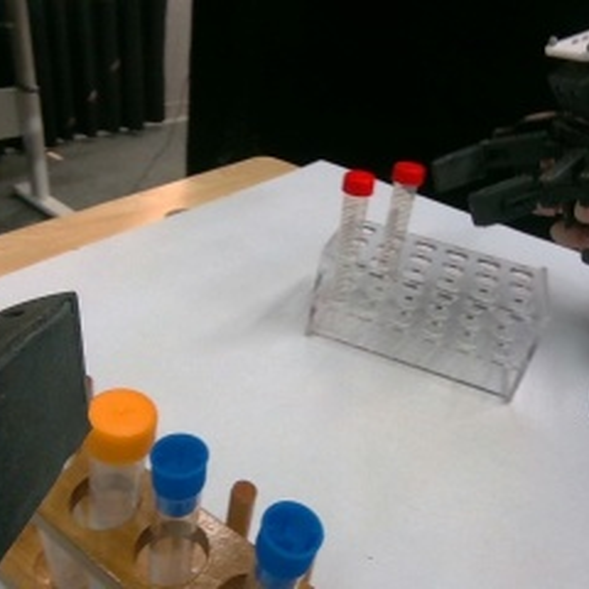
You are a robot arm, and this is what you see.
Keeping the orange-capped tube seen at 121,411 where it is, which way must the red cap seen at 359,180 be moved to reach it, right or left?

Left.

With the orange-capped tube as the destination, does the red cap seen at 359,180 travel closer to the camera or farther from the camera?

Closer.

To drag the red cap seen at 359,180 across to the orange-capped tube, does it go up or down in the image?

Down.

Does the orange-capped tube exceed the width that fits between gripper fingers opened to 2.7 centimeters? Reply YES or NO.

NO.

